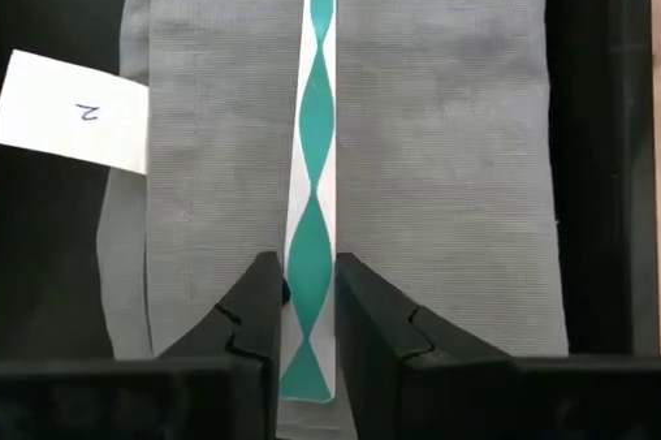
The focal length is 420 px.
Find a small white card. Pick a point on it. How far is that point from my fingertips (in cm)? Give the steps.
Where the fingertips would meet: pixel (315, 277), depth ≈ 10.9 cm
Small white card: pixel (70, 113), depth ≈ 11.2 cm
Ahead = object depth - fingertip depth = 11.2 - 10.9 = 0.3 cm
Right of the fingertips ≈ -6.4 cm
Down from the fingertips ≈ -4.3 cm
Distance = √(ahead² + right² + down²) = √(0.3² + (-6.4)² + (-4.3)²) = 7.7 cm
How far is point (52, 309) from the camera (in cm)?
14.0
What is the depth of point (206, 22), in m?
0.129
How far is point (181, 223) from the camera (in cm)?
12.4
